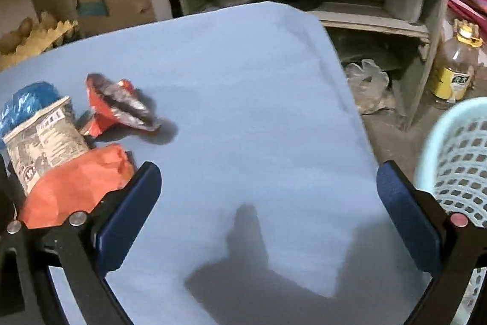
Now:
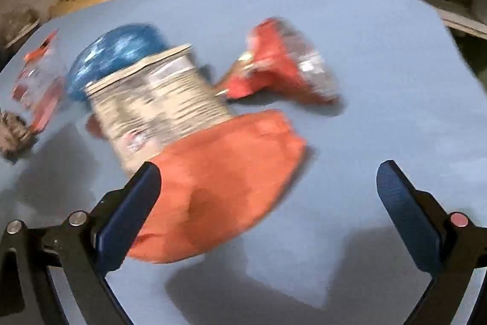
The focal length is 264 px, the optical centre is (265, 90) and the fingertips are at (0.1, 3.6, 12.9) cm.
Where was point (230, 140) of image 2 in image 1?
[84, 170]
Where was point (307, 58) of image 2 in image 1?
[130, 100]
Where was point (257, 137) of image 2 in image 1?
[102, 166]
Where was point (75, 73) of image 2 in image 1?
out of view
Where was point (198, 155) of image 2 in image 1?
[61, 181]
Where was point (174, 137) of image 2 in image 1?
[48, 170]
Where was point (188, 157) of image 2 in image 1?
[54, 183]
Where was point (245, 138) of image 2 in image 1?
[94, 167]
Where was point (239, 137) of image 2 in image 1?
[89, 166]
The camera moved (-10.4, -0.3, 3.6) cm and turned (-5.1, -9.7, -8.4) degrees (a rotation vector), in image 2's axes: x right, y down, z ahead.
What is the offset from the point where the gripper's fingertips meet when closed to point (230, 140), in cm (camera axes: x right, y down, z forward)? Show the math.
In image 1: (84, 170)
Lens distortion: too large to triangulate
Depth ≈ 16.4 cm
Right of the camera = (x - centre x) * depth / focal length = (230 - 265) * 16.4 / 264 = -2.2 cm
Down from the camera = (y - centre y) * depth / focal length = (140 - 90) * 16.4 / 264 = 3.1 cm
From the fingertips = (right, down, depth) - fingertips = (-2.2, 3.1, 16.4) - (0.1, 3.6, 12.9) = (-2.3, -0.5, 3.5) cm
Would closing now pinch that exact spot? no
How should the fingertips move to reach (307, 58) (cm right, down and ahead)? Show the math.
In image 1: (130, 100)
Lens distortion: too large to triangulate
Depth ≈ 16.5 cm
Right of the camera = (x - centre x) * depth / focal length = (307 - 265) * 16.5 / 264 = 2.6 cm
Down from the camera = (y - centre y) * depth / focal length = (58 - 90) * 16.5 / 264 = -2.0 cm
From the fingertips = (right, down, depth) - fingertips = (2.6, -2.0, 16.5) - (0.1, 3.6, 12.9) = (2.5, -5.6, 3.6) cm
Would closing now pinch that exact spot? no
